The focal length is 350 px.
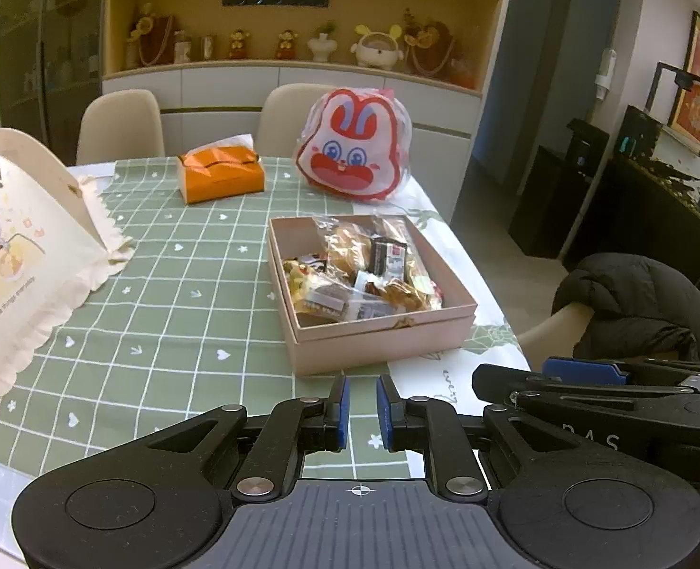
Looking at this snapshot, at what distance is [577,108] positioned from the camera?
2.122 meters

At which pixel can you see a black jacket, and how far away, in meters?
(633, 302), 0.483 meters

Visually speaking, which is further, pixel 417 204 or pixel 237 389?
pixel 417 204

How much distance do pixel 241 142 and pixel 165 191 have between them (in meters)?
0.180

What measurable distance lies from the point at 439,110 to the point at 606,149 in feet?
4.214

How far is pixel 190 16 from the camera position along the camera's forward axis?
1185 millimetres

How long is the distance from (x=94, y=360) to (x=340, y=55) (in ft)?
5.121

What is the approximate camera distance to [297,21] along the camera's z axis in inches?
50.03

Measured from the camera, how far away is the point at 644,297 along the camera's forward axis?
1.539ft

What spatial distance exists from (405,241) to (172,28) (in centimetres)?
166.7

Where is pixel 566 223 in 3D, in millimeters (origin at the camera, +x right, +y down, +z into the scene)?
(1462, -425, 2059)

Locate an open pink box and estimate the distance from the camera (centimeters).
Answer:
(382,335), 34.5 centimeters

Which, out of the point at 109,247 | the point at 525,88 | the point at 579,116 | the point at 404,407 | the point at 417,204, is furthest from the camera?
the point at 525,88

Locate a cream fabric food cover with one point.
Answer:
[21, 268]

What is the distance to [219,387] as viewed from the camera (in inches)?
12.46

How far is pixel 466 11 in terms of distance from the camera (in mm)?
1219

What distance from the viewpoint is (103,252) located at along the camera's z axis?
1.392ft

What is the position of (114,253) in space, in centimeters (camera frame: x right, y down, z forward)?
(-34.9, -4.9, 44.1)

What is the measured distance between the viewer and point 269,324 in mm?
392

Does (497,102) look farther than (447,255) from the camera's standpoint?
Yes

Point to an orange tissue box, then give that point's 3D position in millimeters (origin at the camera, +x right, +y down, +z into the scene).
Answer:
(220, 173), at (-229, -198, 580)
